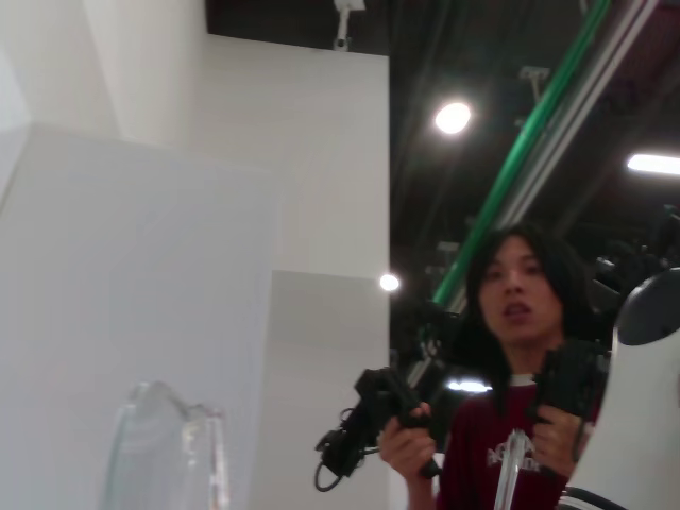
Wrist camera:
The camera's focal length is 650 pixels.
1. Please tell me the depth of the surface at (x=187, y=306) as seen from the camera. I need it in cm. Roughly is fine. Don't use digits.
Ninety-one centimetres.
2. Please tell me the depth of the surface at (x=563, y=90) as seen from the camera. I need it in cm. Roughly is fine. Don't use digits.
Three hundred forty-three centimetres.
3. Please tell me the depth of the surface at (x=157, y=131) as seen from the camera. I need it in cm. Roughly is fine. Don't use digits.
One hundred ninety-seven centimetres.
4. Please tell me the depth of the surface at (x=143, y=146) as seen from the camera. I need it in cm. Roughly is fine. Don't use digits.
One hundred four centimetres.
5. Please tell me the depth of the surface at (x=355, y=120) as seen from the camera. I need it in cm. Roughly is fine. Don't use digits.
Two hundred fifty-four centimetres.
